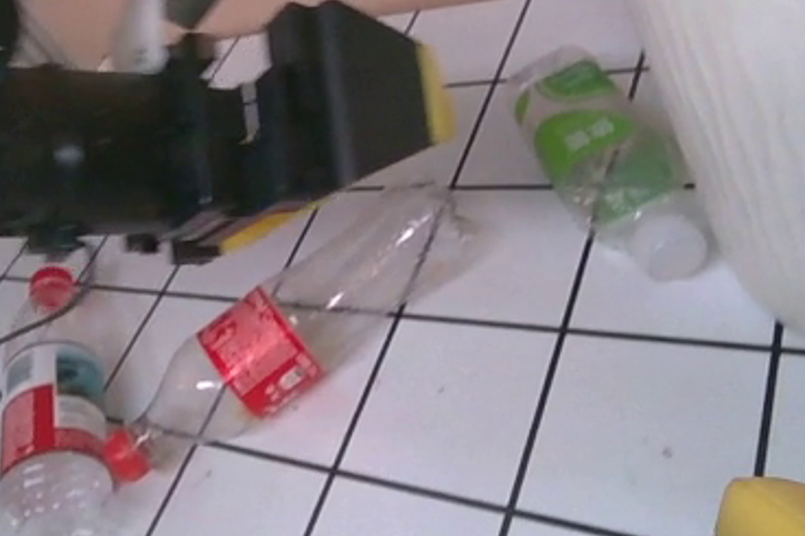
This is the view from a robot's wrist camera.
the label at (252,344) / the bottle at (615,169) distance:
8.3 in
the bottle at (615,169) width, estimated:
2.3 in
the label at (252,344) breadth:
1.7 in
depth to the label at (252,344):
18.3 in
